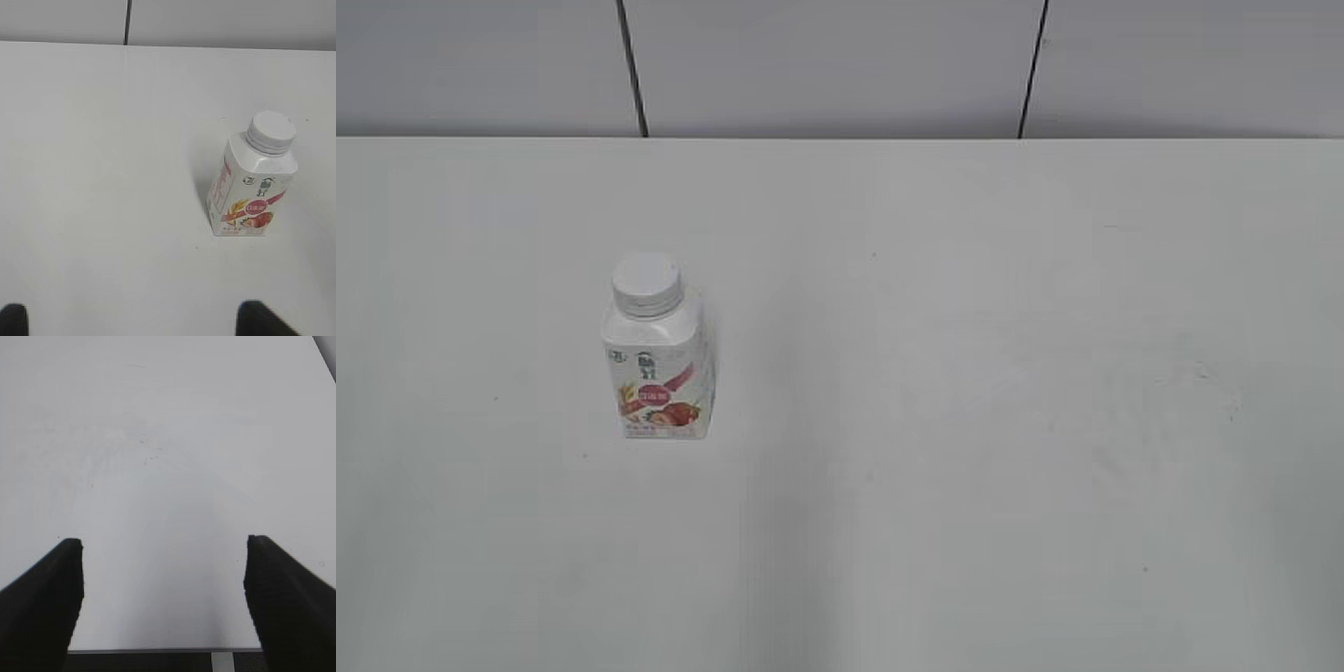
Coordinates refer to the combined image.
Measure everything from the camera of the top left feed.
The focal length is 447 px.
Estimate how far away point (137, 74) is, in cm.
58.5
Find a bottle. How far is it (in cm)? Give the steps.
Location: (252, 186)
Opposite edges: (232, 235), (278, 113)
Size in the image = √((278 - 232)² + (235 - 113)²) = 130 px
Physical size ≈ 11.7 cm
Distance from the camera = focal length · physical size / size in the image = 447 · 11.7 / 130 = 40.2 cm
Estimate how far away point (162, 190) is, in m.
0.45
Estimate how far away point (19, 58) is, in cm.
59.3
